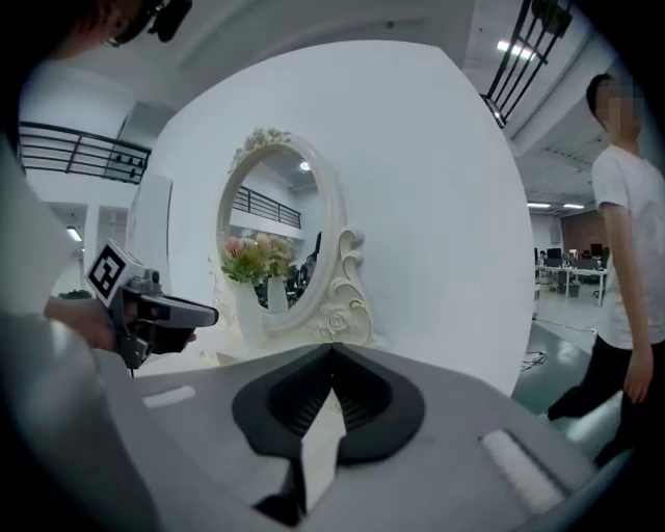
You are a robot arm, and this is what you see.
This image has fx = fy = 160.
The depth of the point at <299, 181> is 45 centimetres.
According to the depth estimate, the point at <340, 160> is 40 centimetres from the camera.
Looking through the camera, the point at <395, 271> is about 37 centimetres away.
